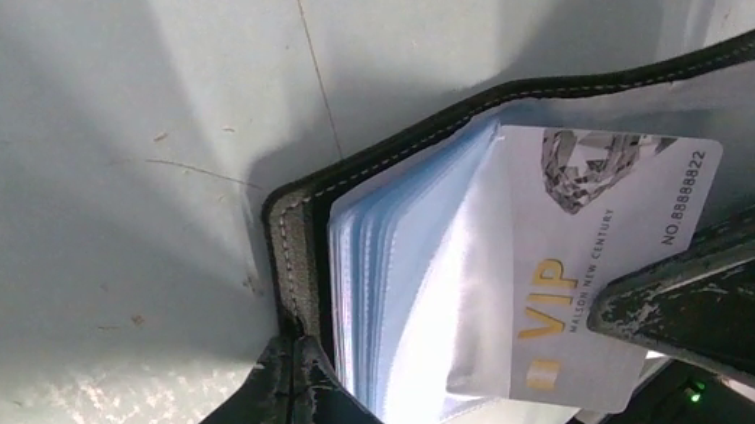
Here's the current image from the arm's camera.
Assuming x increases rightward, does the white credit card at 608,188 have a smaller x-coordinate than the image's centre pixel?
no
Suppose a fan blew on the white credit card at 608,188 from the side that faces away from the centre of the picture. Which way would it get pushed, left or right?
left
